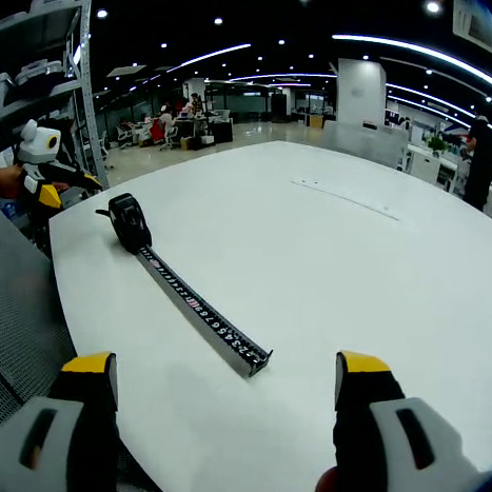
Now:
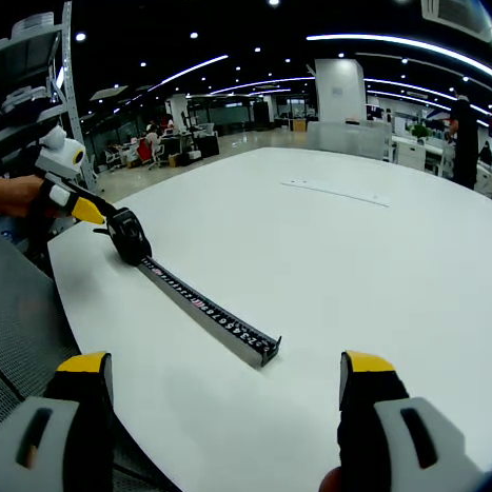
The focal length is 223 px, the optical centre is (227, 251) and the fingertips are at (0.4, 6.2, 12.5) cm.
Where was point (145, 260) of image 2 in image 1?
[144, 250]
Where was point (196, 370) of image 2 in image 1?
[184, 372]
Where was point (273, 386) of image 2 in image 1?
[261, 396]
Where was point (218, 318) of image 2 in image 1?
[211, 321]
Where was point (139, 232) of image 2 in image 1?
[140, 220]
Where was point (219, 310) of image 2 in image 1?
[213, 312]
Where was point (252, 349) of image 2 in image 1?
[242, 358]
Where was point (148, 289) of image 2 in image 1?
[144, 280]
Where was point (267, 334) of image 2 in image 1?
[258, 345]
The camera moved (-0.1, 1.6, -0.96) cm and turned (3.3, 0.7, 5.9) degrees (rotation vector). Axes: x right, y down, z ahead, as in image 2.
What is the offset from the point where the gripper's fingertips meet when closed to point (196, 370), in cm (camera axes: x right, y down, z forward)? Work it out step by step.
Match in image 1: (184, 372)
Lens distortion: too large to triangulate
Depth by eye: about 18.5 cm
Right of the camera: about -2.8 cm
Down from the camera: about 11.0 cm
Offset = (right, down, depth) - fingertips = (-2.8, 11.0, 18.5) - (0.4, 6.2, 12.5) = (-3.2, 4.8, 6.0) cm
If I closed now, would that point be between the fingertips? no
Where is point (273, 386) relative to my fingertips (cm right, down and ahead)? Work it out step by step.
Match in image 1: (261, 396)
Lens distortion: too large to triangulate
Depth by eye: about 16.2 cm
Right of the camera: about 3.9 cm
Down from the camera: about 11.4 cm
Offset = (right, down, depth) - fingertips = (3.9, 11.4, 16.2) - (0.4, 6.2, 12.5) = (3.5, 5.2, 3.7) cm
If I closed now, would that point be between the fingertips? no
